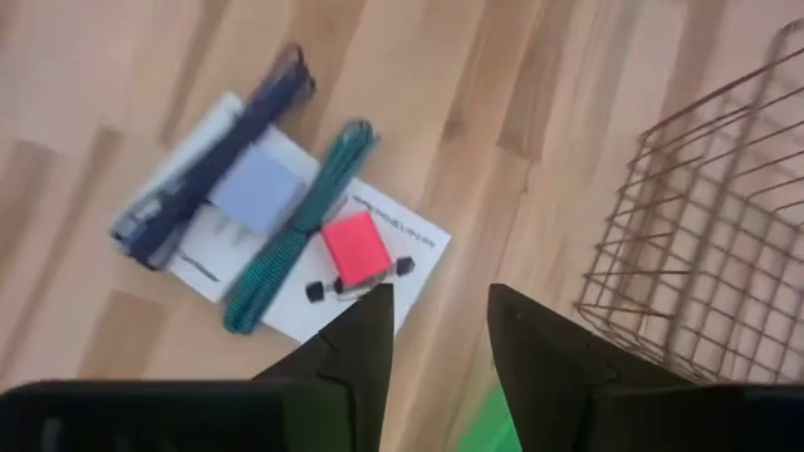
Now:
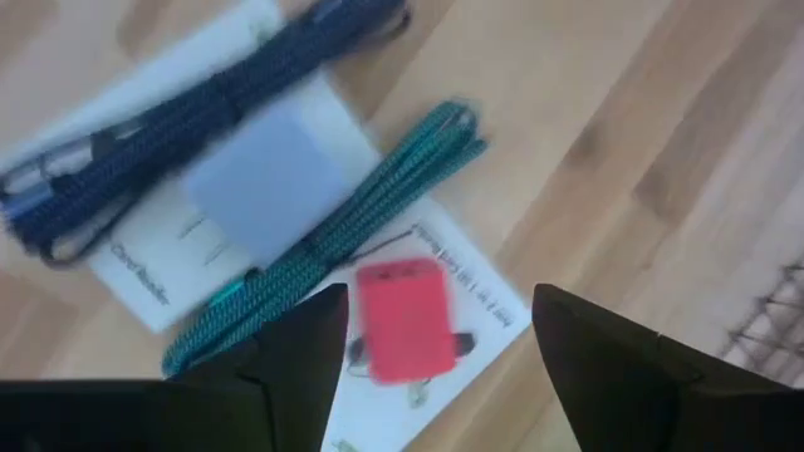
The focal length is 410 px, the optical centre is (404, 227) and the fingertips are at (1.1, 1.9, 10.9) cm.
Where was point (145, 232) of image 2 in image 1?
[196, 240]
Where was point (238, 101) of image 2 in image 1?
[228, 158]
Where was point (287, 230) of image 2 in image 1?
[277, 219]
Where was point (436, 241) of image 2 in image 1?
[368, 203]
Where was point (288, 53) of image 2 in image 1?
[251, 121]
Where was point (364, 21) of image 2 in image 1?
[290, 91]
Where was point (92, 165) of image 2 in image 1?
[161, 211]
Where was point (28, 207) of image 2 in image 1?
[134, 240]
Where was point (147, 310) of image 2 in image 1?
[207, 289]
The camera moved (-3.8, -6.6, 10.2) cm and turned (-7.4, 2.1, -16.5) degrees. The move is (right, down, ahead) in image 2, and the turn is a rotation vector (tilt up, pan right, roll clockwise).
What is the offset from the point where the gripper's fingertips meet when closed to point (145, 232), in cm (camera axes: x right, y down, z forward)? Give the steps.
Same point in image 1: (196, 240)
Lens distortion: small
Without the rotation = (196, 240) rotated by (7.4, -2.1, 16.5) degrees = (187, 123)
Parallax in y = 123 - 232 = -109 px
Pixels from centre = 123 - 227 = -104 px
Depth = (focal length × move down - pixels from centre × move ahead) / parallax = (410 × (-6.6) - (-104) × 10.2) / (-109) = (-2706 - (-1060.8)) / (-109) = -1645.2 / (-109) = 15.1 cm
Right of the camera ≈ -9.7 cm
Down from the camera ≈ 0.2 cm
From the fingertips = (right, down, depth) - fingertips = (-9.7, 0.2, 15.1) - (1.1, 1.9, 10.9) = (-10.8, -1.7, 4.2) cm
If I closed now, would that point be between the fingertips? no
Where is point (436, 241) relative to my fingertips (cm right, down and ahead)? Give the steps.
Same point in image 1: (368, 203)
Lens distortion: small
Without the rotation = (368, 203) rotated by (7.4, -2.1, 16.5) degrees = (368, 138)
Parallax in y = 138 - 241 = -103 px
Pixels from centre = 138 - 227 = -89 px
Depth = (focal length × move down - pixels from centre × move ahead) / parallax = (410 × (-6.6) - (-89) × 10.2) / (-103) = (-2706 - (-907.8)) / (-103) = -1798.2 / (-103) = 17.5 cm
Right of the camera = (x - centre x) × depth / focal length = (436 - 404) × 17.5 / 410 = 1.4 cm
Down from the camera = (y - centre y) × depth / focal length = (241 - 227) × 17.5 / 410 = 0.6 cm
From the fingertips = (right, down, depth) - fingertips = (1.4, 0.6, 17.5) - (1.1, 1.9, 10.9) = (0.3, -1.3, 6.6) cm
If I closed now, would that point be between the fingertips? no
